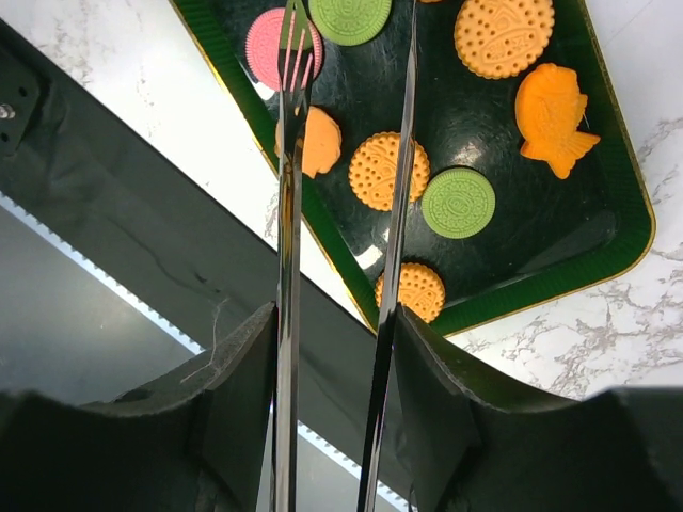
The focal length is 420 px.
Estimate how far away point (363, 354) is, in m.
0.329
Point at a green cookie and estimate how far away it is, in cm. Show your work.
Position in the image: (459, 200)
Opposite edges: (422, 203), (494, 203)
Size in the image = 494 − 422 = 72 px
Real size ≈ 4.3 cm
Depth = focal length × real size / size in the image = 420 × 4.3 / 72 = 25.1 cm
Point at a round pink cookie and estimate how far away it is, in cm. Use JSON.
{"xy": [264, 32], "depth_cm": 23.6}
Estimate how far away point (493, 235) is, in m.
0.270
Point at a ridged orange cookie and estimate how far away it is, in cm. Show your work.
Position in the image: (502, 34)
Opposite edges: (455, 39), (549, 39)
Size in the image = 549 − 455 = 94 px
Real size ≈ 4.7 cm
Depth = focal length × real size / size in the image = 420 × 4.7 / 94 = 21.0 cm
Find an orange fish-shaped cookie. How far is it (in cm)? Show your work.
Position in the image: (551, 104)
Opposite edges: (537, 68), (568, 174)
Size in the image = √((568 − 537)² + (174 − 68)²) = 110 px
Real size ≈ 6.2 cm
Depth = focal length × real size / size in the image = 420 × 6.2 / 110 = 23.7 cm
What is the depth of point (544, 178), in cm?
25.0
